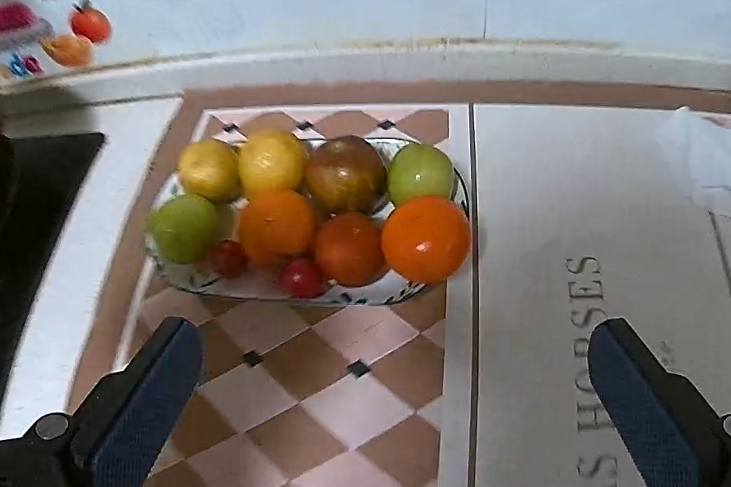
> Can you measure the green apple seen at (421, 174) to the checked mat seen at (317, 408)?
0.186 m
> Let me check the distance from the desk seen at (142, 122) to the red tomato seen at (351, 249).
0.345 m
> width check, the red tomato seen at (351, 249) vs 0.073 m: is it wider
no
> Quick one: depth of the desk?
0.520 m
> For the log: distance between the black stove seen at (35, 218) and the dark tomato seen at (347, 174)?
0.375 m
